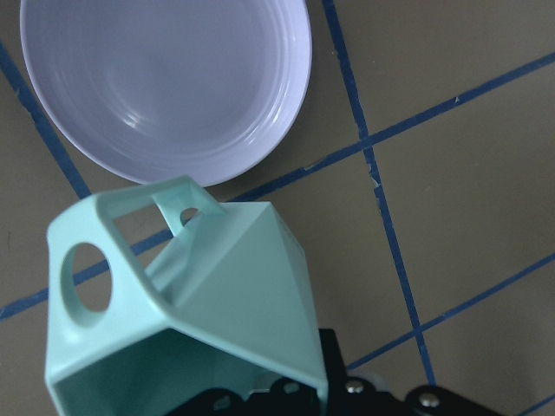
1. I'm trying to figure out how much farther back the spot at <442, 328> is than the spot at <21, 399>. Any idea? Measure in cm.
about 12.2 centimetres
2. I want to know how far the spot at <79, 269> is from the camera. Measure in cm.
about 34.2 centimetres
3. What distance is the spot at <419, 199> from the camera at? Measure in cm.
about 41.7 centimetres
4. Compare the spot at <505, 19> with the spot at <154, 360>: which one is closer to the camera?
the spot at <154, 360>
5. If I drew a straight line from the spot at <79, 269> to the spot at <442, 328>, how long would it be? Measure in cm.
about 40.6 centimetres
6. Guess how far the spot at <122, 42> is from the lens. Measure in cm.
about 29.4 centimetres
